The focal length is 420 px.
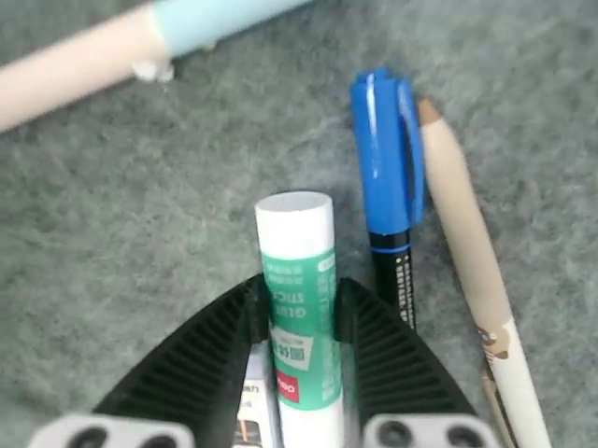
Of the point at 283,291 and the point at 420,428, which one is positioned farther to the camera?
the point at 283,291

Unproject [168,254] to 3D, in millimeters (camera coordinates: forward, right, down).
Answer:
(127, -42, 9)

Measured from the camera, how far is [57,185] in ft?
0.391

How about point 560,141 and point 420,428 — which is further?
point 560,141

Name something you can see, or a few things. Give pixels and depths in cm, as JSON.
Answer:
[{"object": "blue marker", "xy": [388, 177], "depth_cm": 11.5}, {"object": "beige pencil", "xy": [467, 270], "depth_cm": 12.7}]

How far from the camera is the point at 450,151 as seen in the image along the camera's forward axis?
0.115 meters

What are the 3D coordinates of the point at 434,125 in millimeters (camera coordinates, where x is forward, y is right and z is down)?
(113, 34, -27)

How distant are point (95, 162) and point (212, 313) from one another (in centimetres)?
5.3

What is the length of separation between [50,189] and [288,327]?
0.078m

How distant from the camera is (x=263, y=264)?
0.121m

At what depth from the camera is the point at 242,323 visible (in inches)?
4.37

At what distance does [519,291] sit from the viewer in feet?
0.446

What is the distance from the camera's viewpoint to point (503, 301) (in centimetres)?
12.9

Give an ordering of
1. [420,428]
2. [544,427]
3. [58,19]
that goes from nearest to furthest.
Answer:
[420,428] → [58,19] → [544,427]

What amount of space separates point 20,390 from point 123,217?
73 mm

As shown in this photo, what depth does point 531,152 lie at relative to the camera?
0.122 meters

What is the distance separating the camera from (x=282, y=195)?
123 mm

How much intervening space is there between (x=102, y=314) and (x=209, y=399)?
0.063 m
